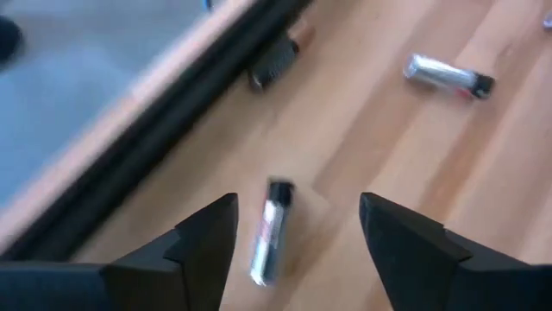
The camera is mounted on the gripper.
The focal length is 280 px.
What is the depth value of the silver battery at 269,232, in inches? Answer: Around 5.2 inches.
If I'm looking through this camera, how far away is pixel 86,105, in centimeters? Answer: I'd say 14.5 centimeters.
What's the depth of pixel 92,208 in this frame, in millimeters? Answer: It's roughly 125 millimeters from the lens.
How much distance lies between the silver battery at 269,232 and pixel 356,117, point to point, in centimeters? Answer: I'd say 7.8 centimeters.
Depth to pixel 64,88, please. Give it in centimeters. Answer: Pixel 64,88 sits about 14.7 centimeters away.
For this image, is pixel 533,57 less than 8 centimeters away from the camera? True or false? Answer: false
